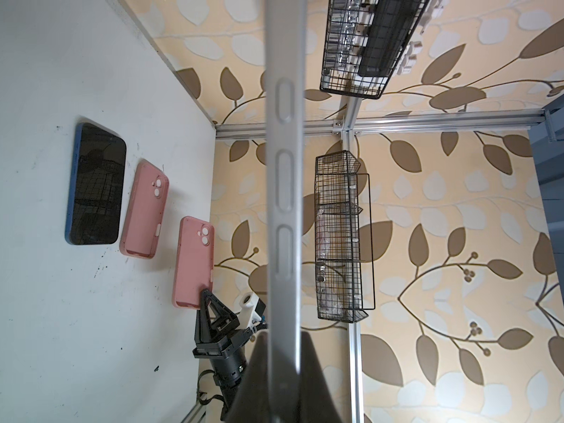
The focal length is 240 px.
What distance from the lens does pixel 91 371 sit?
0.316 m

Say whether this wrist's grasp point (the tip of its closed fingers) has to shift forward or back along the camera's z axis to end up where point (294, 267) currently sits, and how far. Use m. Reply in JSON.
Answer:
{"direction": "back", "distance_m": 0.039}

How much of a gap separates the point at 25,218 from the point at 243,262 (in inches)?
20.18

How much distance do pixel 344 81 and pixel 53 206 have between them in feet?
1.273

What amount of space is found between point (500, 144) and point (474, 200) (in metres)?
0.186

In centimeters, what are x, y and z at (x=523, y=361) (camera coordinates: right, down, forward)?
(60.0, 34.8, 57.6)

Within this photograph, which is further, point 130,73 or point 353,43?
point 130,73

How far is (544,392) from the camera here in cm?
55.9

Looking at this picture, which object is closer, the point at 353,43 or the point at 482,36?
the point at 353,43

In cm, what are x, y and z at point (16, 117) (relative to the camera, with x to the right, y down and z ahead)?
(-26.4, -8.8, 23.8)

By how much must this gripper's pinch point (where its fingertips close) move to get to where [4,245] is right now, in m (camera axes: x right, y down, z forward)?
(-0.266, -0.020, 0.134)

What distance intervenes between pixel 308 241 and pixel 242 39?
0.490 meters

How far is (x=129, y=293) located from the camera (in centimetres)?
38.4

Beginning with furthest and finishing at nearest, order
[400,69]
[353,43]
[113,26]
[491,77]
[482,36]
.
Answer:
[491,77] → [482,36] → [113,26] → [400,69] → [353,43]

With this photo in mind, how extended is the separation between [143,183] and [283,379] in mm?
431

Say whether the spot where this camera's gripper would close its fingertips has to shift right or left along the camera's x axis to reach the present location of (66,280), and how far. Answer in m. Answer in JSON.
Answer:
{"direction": "left", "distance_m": 0.260}

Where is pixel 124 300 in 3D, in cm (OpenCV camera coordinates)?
(-24.8, 13.1, 37.3)

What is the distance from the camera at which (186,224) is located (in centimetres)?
43.3

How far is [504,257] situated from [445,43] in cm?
53.4

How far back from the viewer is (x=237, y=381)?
0.389m

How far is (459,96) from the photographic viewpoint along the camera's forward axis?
611 millimetres

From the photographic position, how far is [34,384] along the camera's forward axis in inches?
9.94

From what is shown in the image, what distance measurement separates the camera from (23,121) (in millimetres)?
243

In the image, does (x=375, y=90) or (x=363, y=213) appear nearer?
(x=375, y=90)

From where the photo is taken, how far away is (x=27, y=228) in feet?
0.806

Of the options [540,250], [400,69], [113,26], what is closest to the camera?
[400,69]

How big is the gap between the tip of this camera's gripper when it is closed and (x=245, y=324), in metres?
0.389
